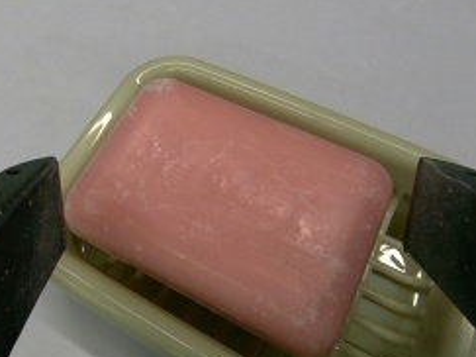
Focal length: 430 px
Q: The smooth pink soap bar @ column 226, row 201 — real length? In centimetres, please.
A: That's around 7.4 centimetres.
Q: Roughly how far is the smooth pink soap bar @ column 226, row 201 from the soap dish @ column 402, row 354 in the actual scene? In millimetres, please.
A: I'd say 62 millimetres.
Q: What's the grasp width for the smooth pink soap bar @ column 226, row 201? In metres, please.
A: Close to 0.052 metres.
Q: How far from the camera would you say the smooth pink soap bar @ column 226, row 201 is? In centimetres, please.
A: Approximately 10.8 centimetres.
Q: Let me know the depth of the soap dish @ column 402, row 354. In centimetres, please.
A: Maybe 11.1 centimetres.
